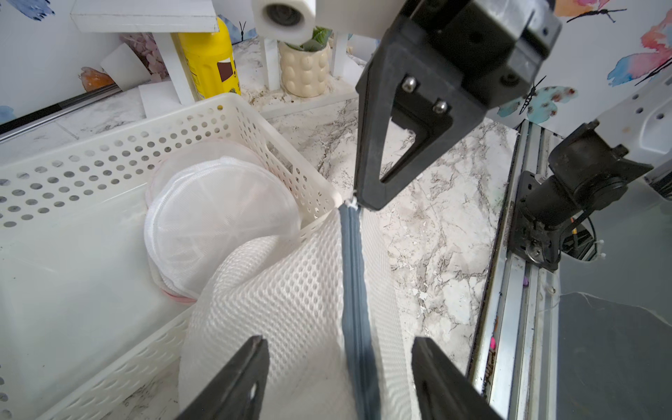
Would you disagree or agree with calling it a mistake to say the yellow bottle at pixel (208, 50) is left of the gripper from the camera's view?
Answer: Disagree.
In the camera image, does the yellow bottle at pixel (208, 50) fail to be on the gripper's left?
Answer: No.
